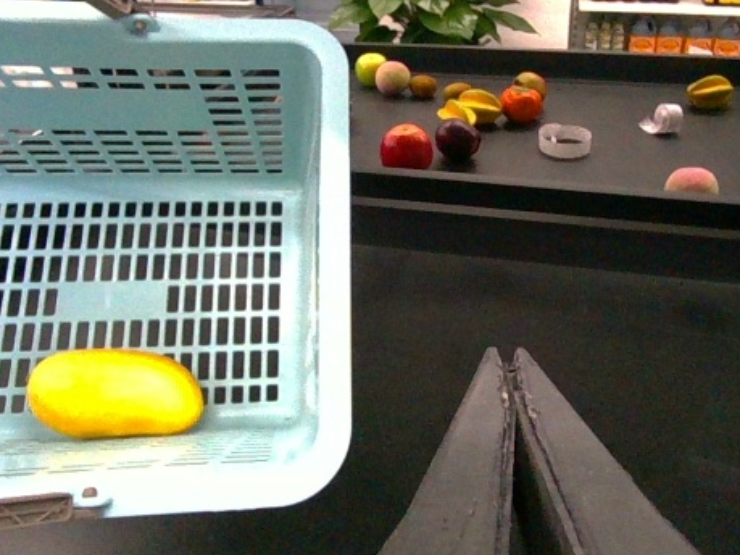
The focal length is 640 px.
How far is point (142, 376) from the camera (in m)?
0.436
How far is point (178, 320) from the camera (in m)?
0.507
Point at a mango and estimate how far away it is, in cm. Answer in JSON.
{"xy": [87, 392], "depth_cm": 42.4}
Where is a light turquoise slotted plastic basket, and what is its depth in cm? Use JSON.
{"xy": [137, 191], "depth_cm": 53.7}
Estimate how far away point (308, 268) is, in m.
0.517
